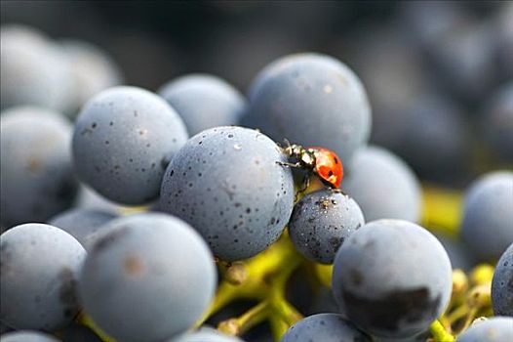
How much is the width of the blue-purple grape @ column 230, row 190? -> ~1.3 cm
